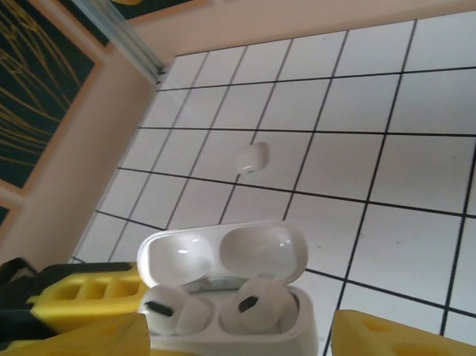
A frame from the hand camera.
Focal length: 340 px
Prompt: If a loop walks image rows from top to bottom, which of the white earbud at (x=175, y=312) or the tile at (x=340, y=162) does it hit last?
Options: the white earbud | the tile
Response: the white earbud

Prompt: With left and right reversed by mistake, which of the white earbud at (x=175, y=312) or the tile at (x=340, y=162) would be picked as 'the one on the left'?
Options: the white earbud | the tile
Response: the tile

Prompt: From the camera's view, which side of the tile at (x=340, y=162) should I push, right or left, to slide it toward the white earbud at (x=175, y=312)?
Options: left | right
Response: right

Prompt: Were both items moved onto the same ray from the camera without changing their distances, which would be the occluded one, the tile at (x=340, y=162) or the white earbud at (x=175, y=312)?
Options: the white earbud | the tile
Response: the tile

